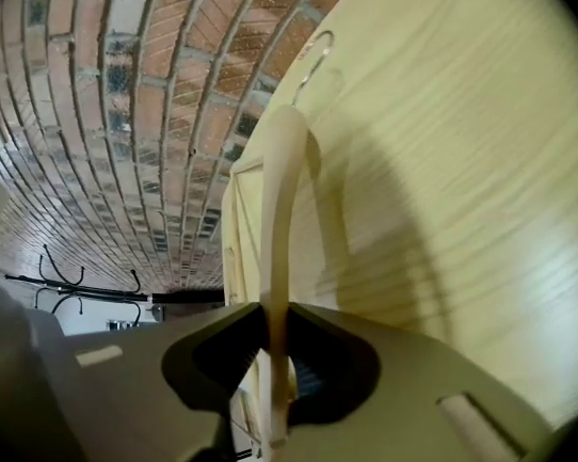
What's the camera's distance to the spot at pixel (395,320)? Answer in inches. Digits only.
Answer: 3
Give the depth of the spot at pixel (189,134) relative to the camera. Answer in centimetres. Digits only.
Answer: 24
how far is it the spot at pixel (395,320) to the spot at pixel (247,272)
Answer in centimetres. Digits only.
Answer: 21
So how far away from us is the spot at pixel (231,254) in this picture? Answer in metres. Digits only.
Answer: 0.29
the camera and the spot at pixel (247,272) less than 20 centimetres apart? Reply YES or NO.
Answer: NO.
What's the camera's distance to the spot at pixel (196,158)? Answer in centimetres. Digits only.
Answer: 29
